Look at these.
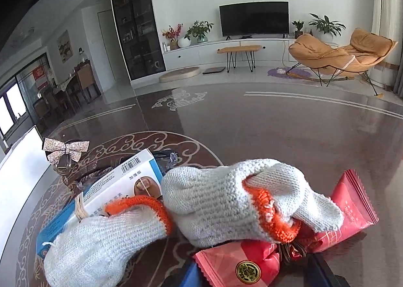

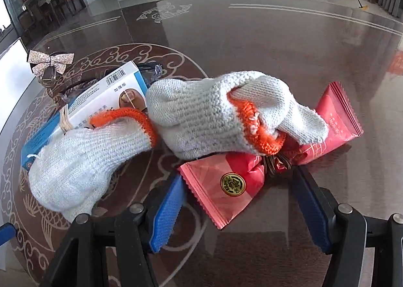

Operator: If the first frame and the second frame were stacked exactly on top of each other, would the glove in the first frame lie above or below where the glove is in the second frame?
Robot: below
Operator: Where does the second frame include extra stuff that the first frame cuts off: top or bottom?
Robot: bottom
